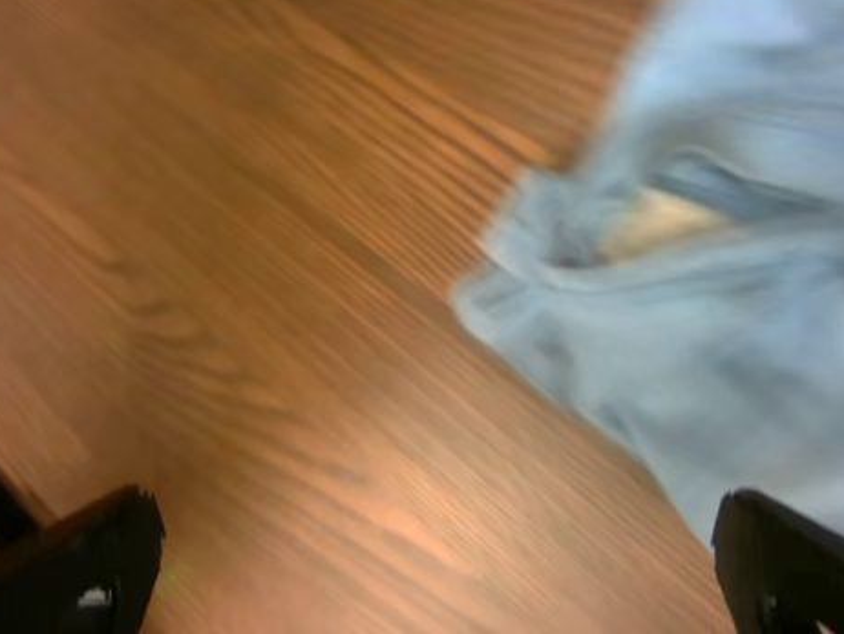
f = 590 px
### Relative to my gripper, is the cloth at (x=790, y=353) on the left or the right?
I'd say right.

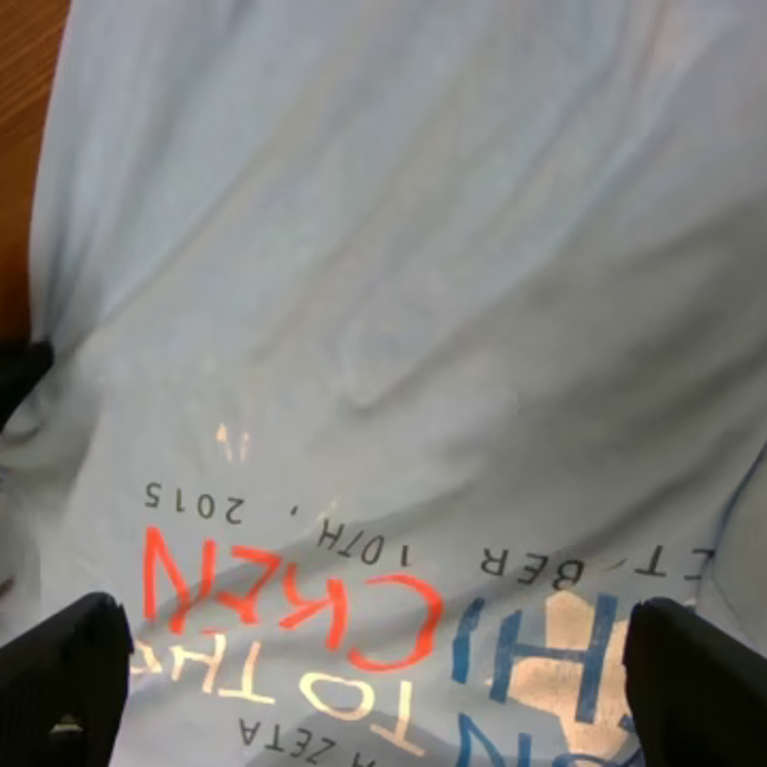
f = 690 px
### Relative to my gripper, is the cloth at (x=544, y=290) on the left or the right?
I'd say right.

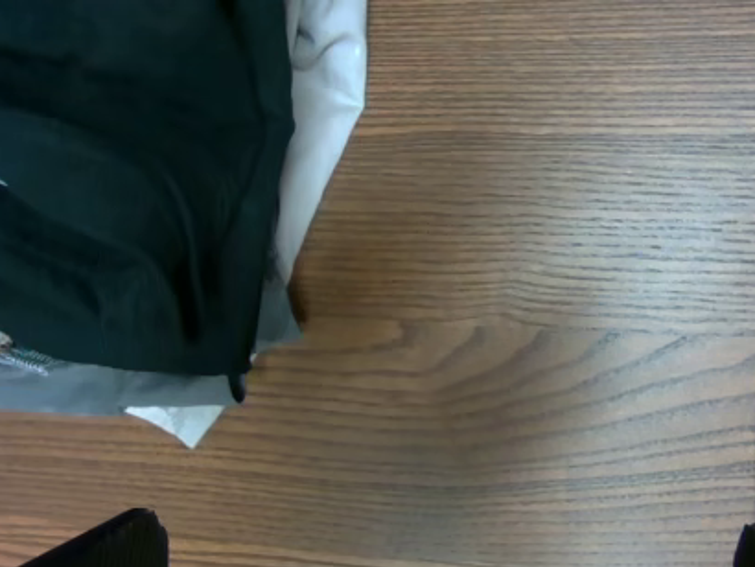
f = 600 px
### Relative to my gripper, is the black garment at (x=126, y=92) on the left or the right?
I'd say left.

